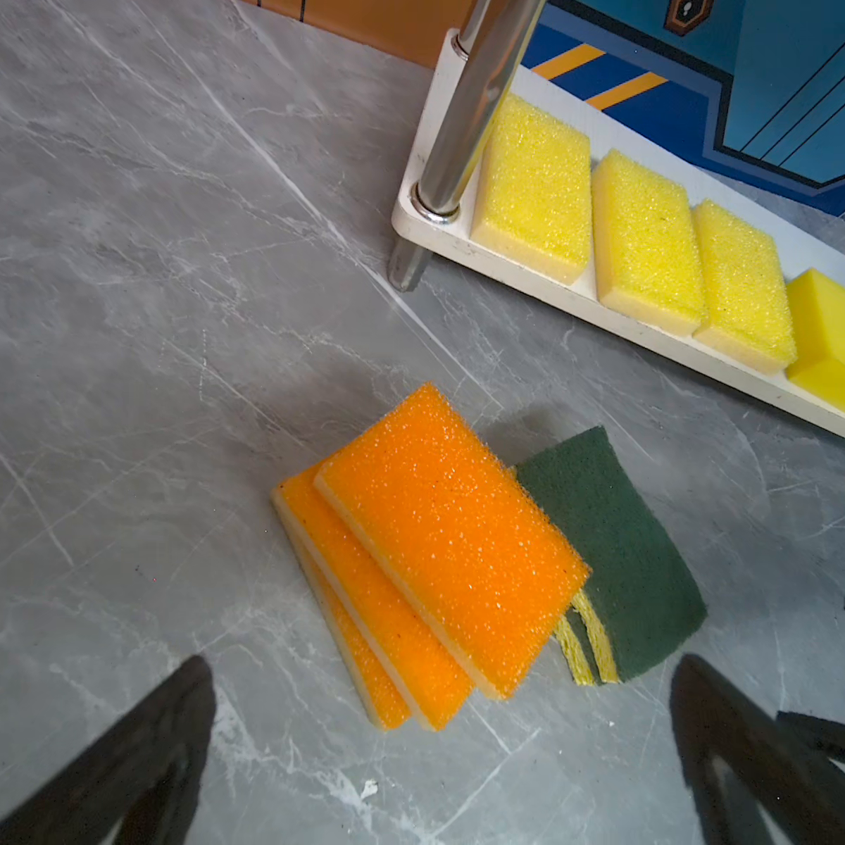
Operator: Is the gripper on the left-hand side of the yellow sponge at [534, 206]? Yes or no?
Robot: yes
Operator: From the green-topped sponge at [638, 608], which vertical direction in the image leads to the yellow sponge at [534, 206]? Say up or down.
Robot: up
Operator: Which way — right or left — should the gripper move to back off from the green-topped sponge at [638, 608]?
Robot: left
